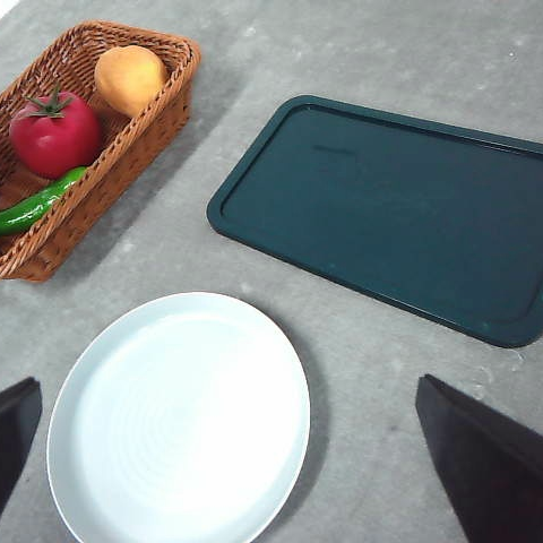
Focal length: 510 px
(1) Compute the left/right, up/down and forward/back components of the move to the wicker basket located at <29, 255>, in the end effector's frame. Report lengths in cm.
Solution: Left 15.7 cm; down 6.3 cm; forward 27.6 cm.
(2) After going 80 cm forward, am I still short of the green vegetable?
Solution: Nope.
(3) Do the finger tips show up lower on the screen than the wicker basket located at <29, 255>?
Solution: Yep.
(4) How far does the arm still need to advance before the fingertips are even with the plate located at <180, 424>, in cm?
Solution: 18.4 cm.
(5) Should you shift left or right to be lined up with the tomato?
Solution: Left.
